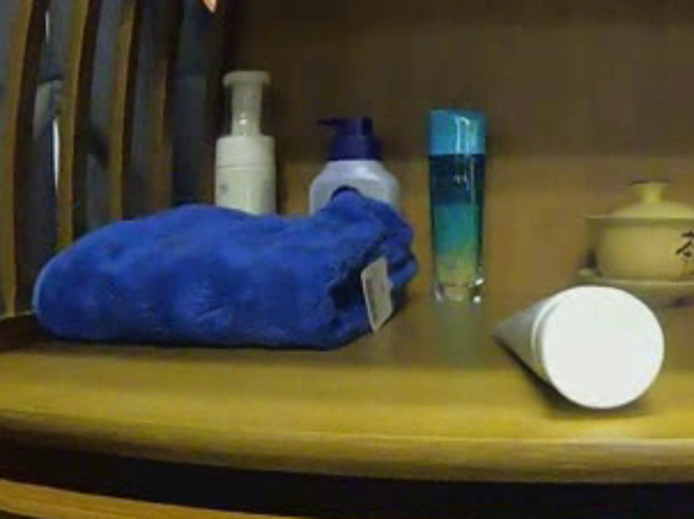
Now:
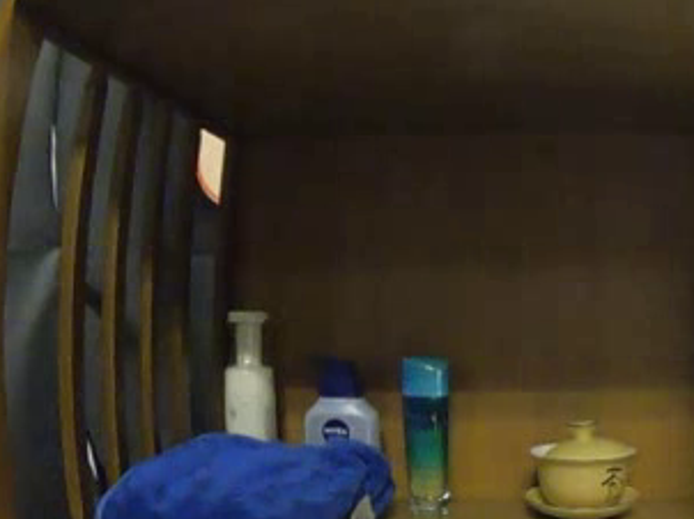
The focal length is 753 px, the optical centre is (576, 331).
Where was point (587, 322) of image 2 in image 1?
[649, 82]
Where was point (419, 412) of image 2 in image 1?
[449, 177]
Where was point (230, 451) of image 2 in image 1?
[213, 219]
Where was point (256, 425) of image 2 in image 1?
[249, 200]
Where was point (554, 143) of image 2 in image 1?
out of view
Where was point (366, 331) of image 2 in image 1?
[387, 101]
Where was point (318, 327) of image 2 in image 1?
[330, 99]
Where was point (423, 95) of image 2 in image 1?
out of view
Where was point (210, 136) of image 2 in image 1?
out of view
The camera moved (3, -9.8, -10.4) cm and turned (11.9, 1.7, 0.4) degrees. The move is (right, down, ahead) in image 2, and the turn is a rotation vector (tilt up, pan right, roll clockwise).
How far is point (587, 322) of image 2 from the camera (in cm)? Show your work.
Same point in image 1: (649, 82)
Lens distortion: too large to triangulate
Depth by eye ≈ 72.0 cm
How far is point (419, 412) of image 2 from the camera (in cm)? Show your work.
Same point in image 1: (449, 177)
Lens distortion: too large to triangulate
Depth by eye ≈ 66.3 cm
